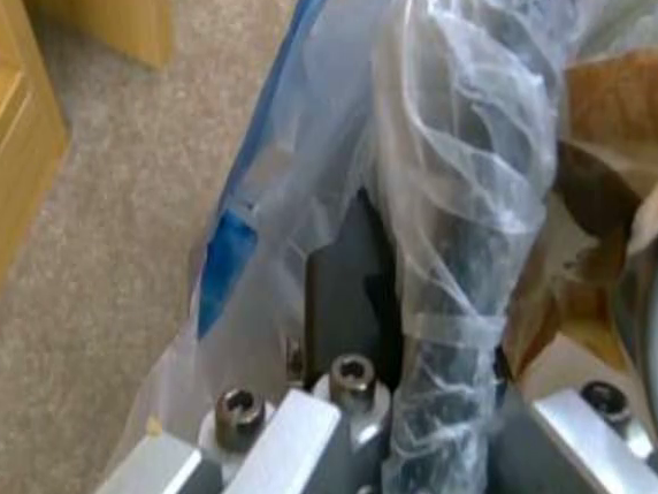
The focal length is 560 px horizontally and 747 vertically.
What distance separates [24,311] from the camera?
42.0 cm

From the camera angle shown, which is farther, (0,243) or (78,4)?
(78,4)

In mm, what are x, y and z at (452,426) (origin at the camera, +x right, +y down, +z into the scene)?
(22, 24, 99)

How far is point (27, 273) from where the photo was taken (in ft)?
1.409

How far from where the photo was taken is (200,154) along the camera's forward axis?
48.7 centimetres

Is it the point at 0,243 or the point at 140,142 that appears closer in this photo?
the point at 0,243

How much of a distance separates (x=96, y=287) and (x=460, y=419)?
39.4 centimetres

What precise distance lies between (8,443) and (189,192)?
194 millimetres

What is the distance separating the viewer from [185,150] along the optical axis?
0.485 m

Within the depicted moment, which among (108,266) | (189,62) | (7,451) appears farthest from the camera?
(189,62)

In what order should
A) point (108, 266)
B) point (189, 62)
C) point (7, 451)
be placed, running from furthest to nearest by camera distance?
point (189, 62) > point (108, 266) > point (7, 451)

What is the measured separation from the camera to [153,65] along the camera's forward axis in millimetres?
504

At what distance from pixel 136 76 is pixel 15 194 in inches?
5.40

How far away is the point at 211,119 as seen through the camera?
499 mm

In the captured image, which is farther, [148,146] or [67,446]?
[148,146]

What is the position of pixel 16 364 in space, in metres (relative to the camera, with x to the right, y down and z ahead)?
(-0.230, 0.065, 0.408)

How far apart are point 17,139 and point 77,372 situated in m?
0.133

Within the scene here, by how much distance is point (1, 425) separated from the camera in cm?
39.3

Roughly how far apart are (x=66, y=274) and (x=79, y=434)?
0.313 ft

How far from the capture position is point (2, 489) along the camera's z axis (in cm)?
38.1

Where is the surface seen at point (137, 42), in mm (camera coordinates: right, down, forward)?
(-169, -135, 489)

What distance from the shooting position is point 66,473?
390mm

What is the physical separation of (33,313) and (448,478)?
40.5 cm
